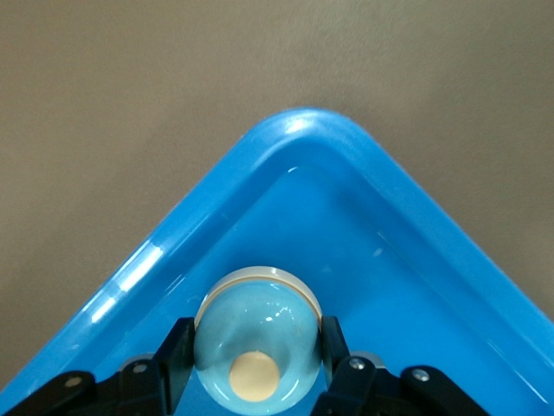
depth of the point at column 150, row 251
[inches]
Around 5.7 in
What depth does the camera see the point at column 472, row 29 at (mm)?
Around 173 mm
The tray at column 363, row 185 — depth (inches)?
Around 6.1 in
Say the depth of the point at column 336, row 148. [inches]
Around 5.8 in
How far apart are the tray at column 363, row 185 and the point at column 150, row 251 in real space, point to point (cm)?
Around 10.0 cm
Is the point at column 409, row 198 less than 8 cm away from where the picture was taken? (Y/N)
N
